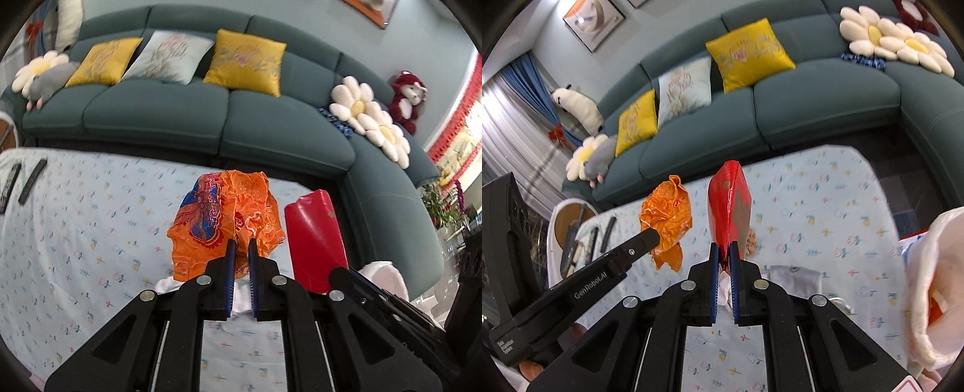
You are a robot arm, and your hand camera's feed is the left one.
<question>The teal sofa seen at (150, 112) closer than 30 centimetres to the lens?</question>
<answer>No</answer>
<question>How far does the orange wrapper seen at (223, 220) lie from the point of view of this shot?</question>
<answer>12.8 centimetres</answer>
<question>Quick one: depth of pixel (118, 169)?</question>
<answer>36.3 centimetres</answer>
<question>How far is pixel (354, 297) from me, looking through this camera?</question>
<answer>9.7 centimetres</answer>
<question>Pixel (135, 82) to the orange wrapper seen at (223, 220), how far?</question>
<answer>101.0 centimetres</answer>
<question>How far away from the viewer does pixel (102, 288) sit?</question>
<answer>21.3 centimetres</answer>
